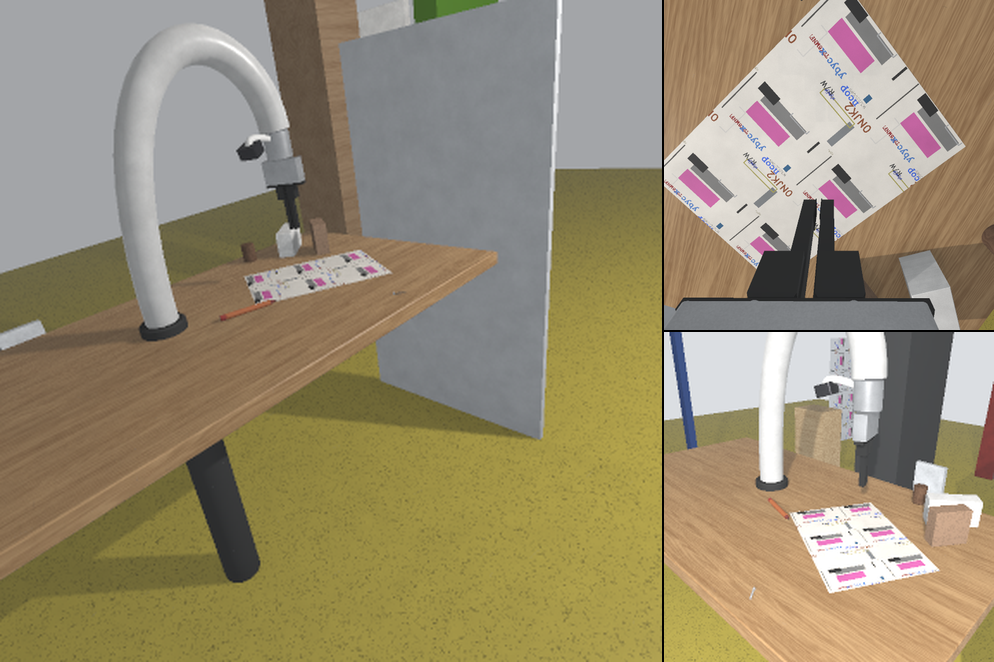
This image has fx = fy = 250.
Input: I want to know how far point (690, 143) is from the camera. Give it in millimeters. Tell me briefly.
Output: Its depth is about 284 mm.
Input: Estimate how far from the lens the block near (930, 286) is. Give it in millimeters. Tell me briefly.
Output: Its depth is about 265 mm.
Input: Point (664, 32) or point (955, 232): which one is farther away from the camera? Tell me briefly.
Output: It's point (955, 232).
